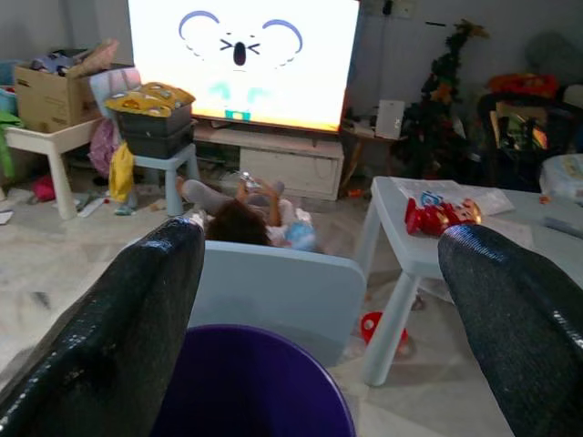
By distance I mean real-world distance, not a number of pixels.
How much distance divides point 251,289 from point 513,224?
33.77 inches

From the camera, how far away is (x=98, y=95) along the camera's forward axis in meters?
1.51

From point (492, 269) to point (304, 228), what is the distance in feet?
3.63

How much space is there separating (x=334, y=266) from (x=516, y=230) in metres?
0.74

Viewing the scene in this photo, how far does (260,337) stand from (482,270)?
40.3 centimetres

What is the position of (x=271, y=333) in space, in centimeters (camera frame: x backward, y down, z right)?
(-44.8, 14.9, -2.3)

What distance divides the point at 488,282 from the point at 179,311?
0.07 metres

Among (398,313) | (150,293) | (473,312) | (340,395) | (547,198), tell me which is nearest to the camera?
(150,293)

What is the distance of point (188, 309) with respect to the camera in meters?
0.09

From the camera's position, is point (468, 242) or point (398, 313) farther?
point (398, 313)

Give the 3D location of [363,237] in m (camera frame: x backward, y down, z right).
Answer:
(-1.340, 0.092, 0.266)

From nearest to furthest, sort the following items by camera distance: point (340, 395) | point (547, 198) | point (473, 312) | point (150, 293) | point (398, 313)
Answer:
point (150, 293) < point (473, 312) < point (340, 395) < point (398, 313) < point (547, 198)

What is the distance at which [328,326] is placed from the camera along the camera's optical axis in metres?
0.55

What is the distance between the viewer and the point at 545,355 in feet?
0.21

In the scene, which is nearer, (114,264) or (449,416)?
(114,264)

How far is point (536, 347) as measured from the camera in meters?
0.07

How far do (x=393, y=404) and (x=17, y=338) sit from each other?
3.603 feet

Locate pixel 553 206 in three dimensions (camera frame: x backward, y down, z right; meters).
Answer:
(-1.190, -0.017, 0.855)

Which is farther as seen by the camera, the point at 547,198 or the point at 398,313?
the point at 547,198

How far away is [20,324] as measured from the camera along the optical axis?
1.13m

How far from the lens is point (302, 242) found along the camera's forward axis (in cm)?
110.8

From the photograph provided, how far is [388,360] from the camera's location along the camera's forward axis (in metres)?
1.00

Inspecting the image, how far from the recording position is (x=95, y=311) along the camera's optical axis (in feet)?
0.20
